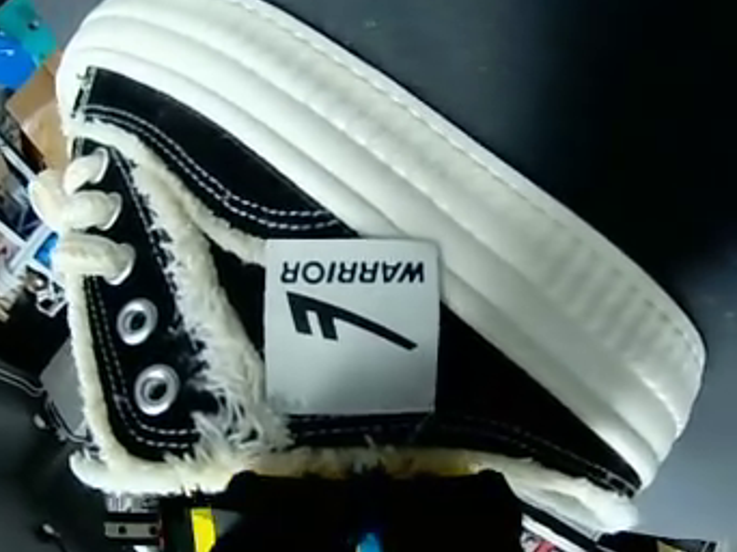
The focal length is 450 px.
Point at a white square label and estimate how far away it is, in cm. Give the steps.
Pixel: (354, 307)
Edges: (266, 326), (438, 326)
Apparent size = 438 − 266 = 172 px
Real size ≈ 3.4 cm
Depth = focal length × real size ÷ apparent size = 450 × 3.4 ÷ 172 = 8.9 cm
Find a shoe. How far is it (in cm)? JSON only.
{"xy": [229, 134], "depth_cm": 10.0}
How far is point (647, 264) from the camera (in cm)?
8.7
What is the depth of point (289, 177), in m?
0.096
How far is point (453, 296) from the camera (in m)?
0.087
